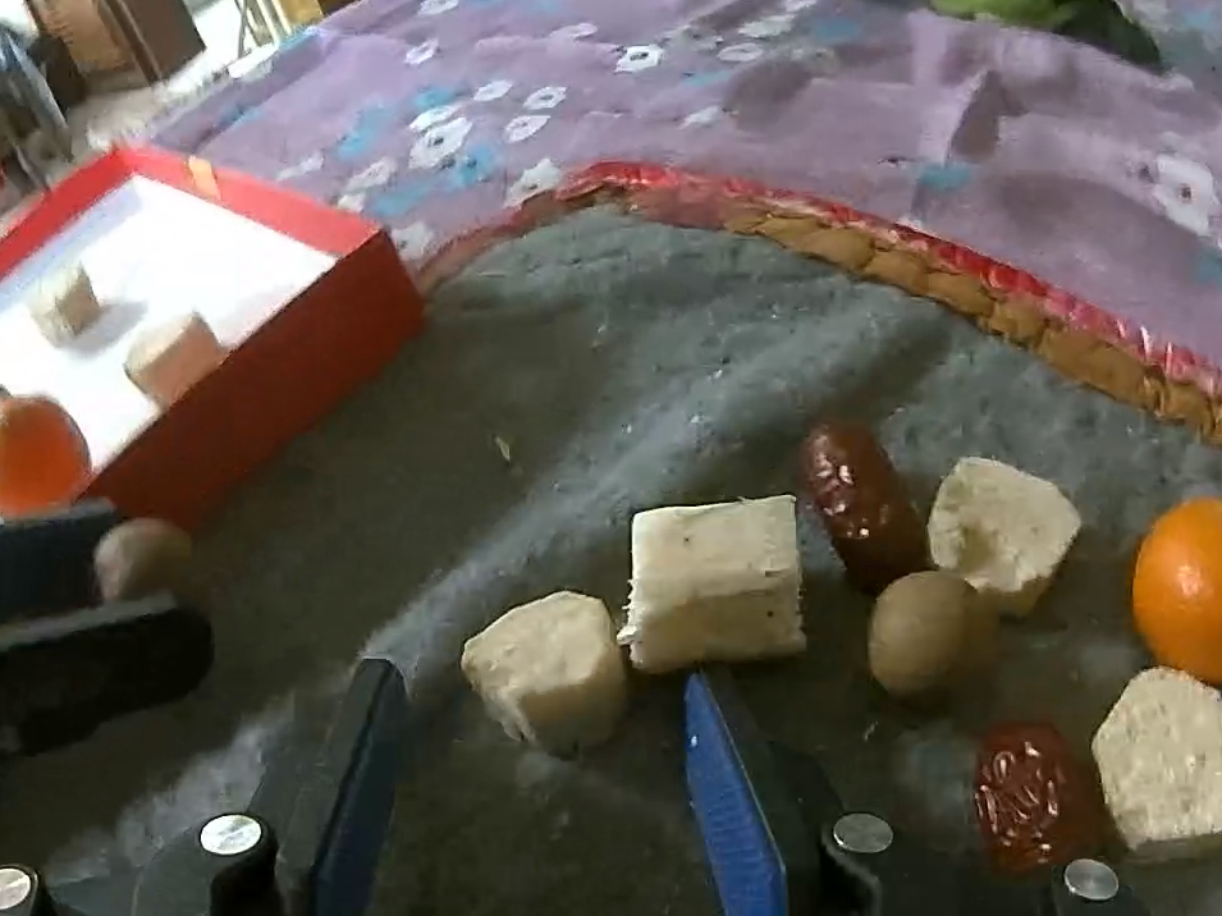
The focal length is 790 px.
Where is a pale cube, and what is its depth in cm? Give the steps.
Position in the image: (547, 671)
Edges: (520, 607), (586, 749)
Span in pixels = sqrt((586 - 520)^2 + (749 - 607)^2) = 157 px
Real span ≈ 2.6 cm
Depth = focal length * real span / span in pixels = 790 * 2.6 / 157 = 13.1 cm
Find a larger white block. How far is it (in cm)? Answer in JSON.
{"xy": [715, 587], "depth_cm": 11.4}
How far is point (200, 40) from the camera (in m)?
3.175
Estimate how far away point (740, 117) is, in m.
0.240
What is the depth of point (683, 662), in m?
0.118
